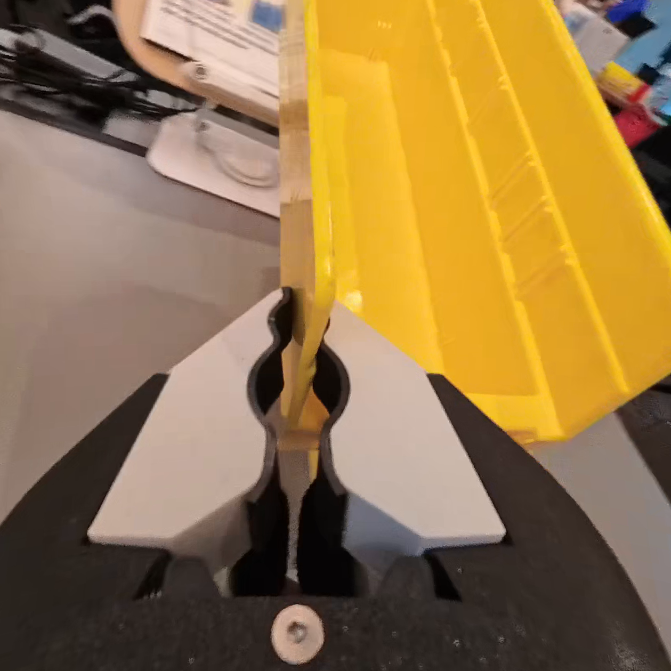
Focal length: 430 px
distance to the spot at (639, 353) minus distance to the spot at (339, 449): 0.06 meters.
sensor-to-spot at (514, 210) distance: 0.19 meters.
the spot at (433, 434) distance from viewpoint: 0.08 meters.
